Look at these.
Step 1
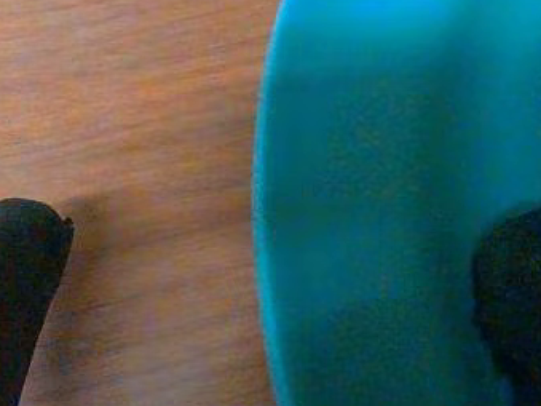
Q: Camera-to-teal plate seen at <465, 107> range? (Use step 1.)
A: 10.6 cm
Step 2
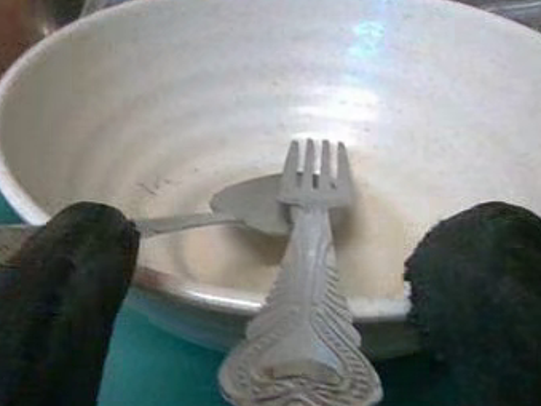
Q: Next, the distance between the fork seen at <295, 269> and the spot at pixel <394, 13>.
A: 13.3 cm
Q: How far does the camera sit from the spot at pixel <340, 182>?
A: 21.2 cm
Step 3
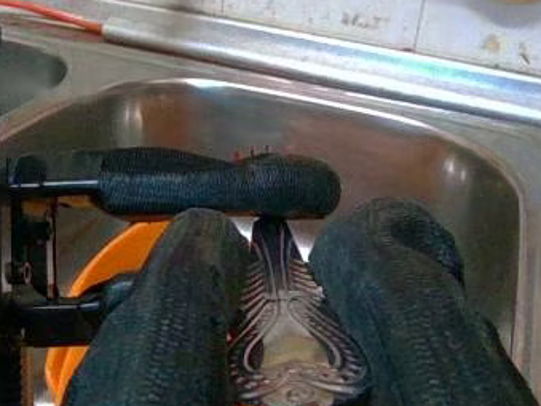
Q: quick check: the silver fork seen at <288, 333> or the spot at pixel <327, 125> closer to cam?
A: The silver fork seen at <288, 333>
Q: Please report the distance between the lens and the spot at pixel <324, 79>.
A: 55.7 cm
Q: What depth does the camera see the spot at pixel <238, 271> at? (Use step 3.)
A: 9.2 cm
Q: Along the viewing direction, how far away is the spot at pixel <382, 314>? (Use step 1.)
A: 8.9 cm
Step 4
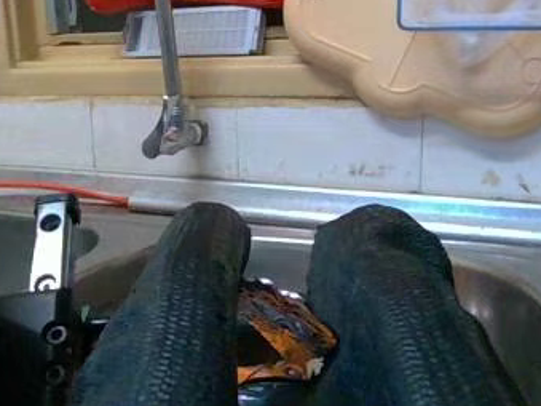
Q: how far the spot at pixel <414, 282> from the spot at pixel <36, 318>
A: 11.4 cm
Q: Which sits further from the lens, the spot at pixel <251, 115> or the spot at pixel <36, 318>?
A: The spot at pixel <251, 115>
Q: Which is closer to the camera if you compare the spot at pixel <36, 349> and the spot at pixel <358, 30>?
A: The spot at pixel <36, 349>
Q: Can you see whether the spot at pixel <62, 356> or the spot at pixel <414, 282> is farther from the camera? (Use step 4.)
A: The spot at pixel <62, 356>
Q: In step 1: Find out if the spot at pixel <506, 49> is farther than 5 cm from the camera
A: Yep
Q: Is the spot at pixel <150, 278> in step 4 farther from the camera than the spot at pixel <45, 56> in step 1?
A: Nope
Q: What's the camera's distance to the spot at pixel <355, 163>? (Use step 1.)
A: 9.4 cm
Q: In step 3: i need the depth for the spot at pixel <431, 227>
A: 9.2 cm
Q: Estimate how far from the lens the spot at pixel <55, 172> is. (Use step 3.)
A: 15.6 cm
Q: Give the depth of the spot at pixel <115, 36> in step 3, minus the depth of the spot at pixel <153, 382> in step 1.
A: 52.2 cm
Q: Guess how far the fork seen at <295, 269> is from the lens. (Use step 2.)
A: 12.3 cm
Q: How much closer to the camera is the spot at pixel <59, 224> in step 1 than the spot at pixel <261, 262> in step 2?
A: 10.3 cm
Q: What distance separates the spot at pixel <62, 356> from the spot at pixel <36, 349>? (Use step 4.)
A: 0.7 cm
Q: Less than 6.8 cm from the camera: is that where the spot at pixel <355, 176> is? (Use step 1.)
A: Nope
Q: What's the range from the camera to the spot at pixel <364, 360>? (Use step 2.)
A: 10.2 cm
